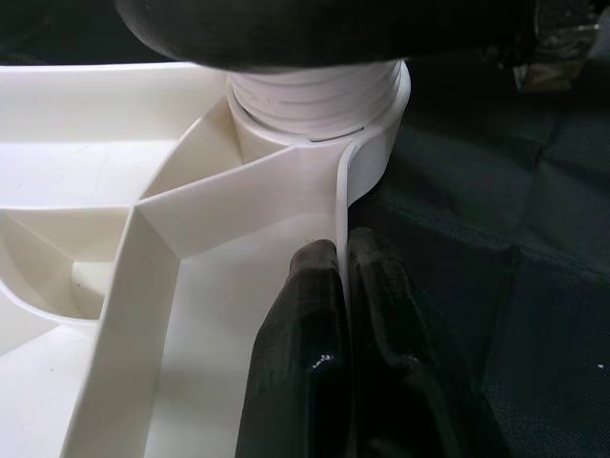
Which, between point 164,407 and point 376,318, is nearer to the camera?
point 376,318

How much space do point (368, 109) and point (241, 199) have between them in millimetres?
45

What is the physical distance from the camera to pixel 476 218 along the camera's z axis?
0.418 feet

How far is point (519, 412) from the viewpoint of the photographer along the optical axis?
97mm

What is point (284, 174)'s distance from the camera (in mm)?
113

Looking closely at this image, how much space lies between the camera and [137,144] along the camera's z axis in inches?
6.47

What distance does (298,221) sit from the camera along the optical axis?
0.425 feet

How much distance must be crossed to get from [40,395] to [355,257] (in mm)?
110

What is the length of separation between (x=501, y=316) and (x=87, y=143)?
17.4cm

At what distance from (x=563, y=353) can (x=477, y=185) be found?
0.187 ft

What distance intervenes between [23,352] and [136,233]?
6.0cm

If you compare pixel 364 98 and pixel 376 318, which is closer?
pixel 376 318

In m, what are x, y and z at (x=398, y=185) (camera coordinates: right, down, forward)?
(0.031, -0.015, 0.134)

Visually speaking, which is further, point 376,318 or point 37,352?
point 37,352

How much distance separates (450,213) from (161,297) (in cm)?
9.5

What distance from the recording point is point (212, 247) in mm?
131

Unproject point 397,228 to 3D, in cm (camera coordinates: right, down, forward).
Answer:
(2.9, 0.0, 12.8)

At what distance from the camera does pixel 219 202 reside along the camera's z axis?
11.7 cm

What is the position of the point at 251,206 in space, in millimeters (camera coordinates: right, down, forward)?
(-18, -7, 122)

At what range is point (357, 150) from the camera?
108mm

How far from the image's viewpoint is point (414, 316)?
0.062 m
